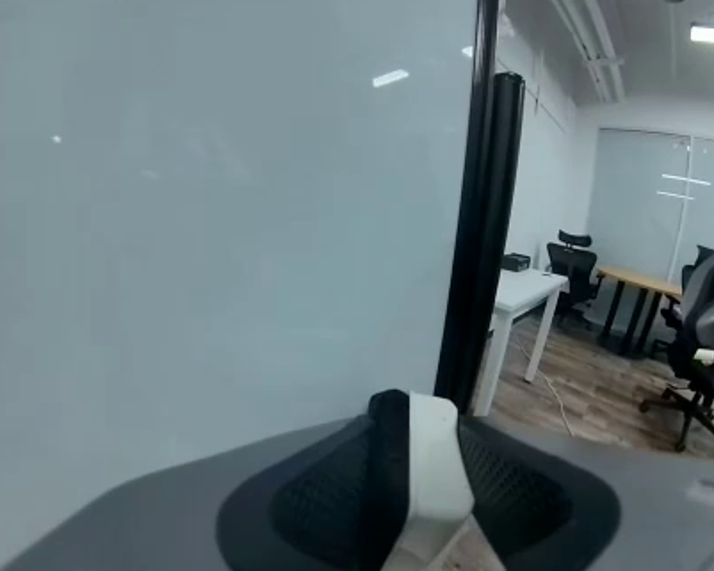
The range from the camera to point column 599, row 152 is 215.3 cm.
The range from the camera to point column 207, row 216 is 7.1 cm.
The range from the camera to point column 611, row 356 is 176.0 cm.
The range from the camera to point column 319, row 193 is 8.8 cm.
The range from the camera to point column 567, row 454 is 5.2 cm.
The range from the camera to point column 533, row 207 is 200.0 cm.
